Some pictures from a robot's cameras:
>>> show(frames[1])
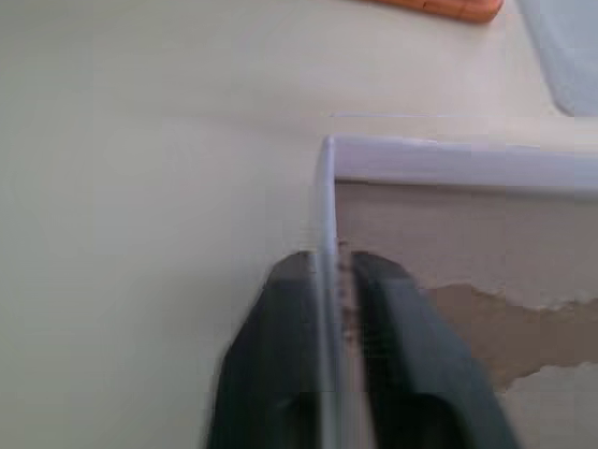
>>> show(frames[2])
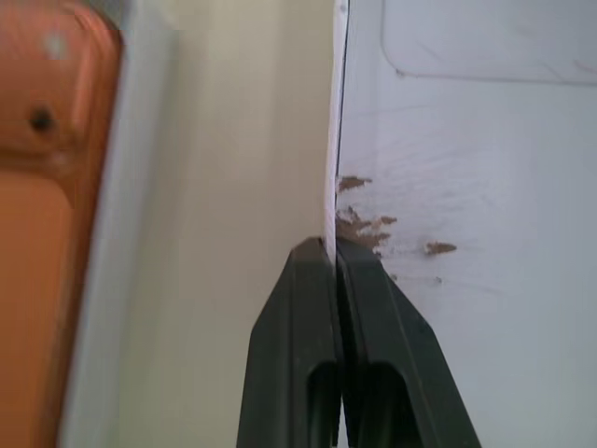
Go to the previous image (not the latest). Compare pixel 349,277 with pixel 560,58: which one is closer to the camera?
pixel 349,277

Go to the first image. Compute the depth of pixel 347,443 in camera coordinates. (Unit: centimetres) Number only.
7.0

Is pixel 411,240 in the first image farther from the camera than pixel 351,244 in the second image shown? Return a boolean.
true

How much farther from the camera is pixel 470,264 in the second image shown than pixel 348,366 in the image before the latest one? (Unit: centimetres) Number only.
3.0

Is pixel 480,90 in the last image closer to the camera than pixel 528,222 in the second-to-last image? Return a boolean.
true

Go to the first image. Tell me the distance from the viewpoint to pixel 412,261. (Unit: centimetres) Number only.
11.6

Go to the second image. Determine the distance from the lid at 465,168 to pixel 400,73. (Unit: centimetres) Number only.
3.4

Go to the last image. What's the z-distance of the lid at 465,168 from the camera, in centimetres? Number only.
10.7

